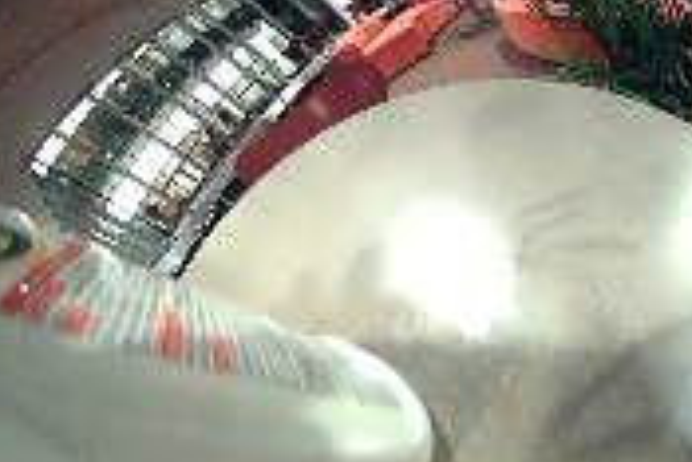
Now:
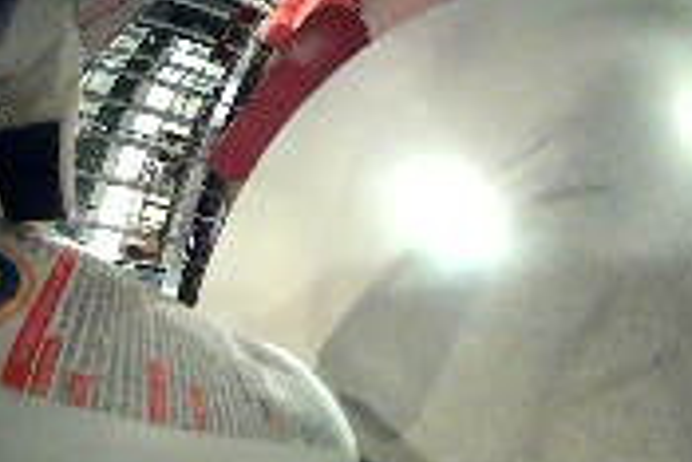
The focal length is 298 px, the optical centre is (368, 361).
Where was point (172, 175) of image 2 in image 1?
[212, 151]
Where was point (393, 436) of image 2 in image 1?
hidden
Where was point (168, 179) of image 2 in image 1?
[206, 154]
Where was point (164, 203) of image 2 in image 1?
[195, 175]
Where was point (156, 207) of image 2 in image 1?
[187, 176]
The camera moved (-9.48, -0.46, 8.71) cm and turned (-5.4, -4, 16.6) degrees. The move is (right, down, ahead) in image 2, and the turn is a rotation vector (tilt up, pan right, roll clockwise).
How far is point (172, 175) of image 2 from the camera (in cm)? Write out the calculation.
Same point in image 1: (212, 151)
Lens distortion: too large to triangulate
Depth by eye: about 322.7 cm
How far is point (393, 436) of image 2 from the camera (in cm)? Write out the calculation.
Same point in image 1: hidden, so can't triangulate
Depth by eye: about 14.5 cm
